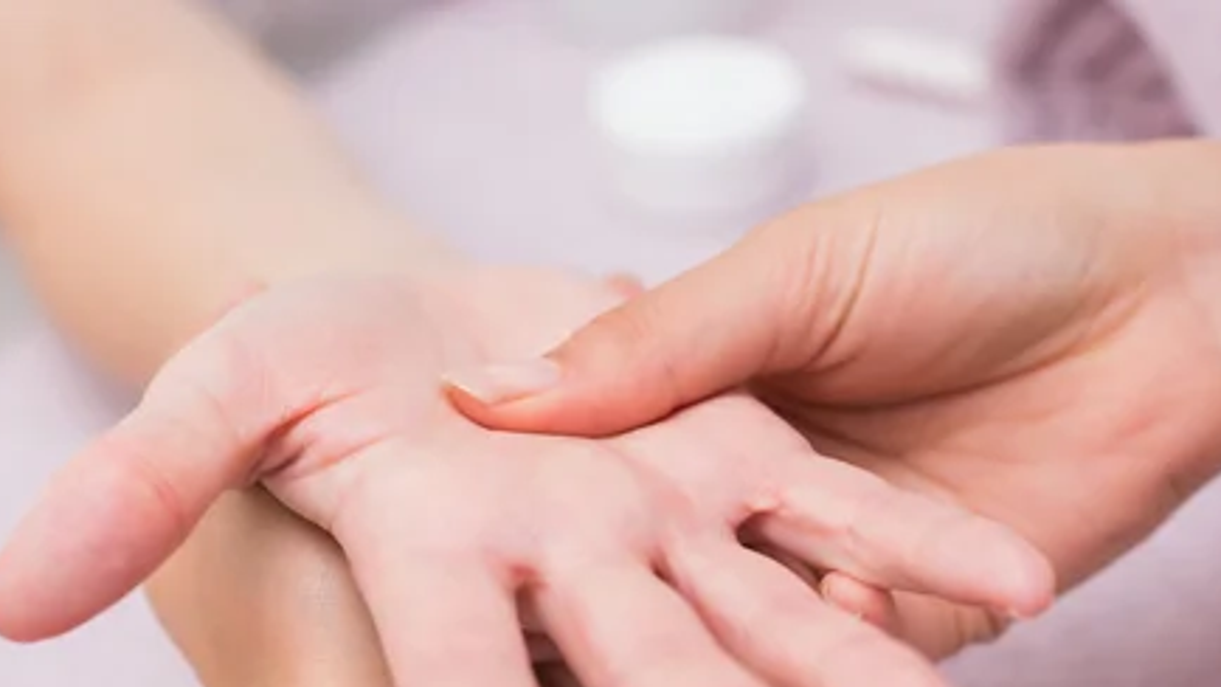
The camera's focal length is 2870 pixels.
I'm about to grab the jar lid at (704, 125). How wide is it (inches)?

Approximately 2.2 in.

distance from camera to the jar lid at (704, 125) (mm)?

Maybe 743 mm.

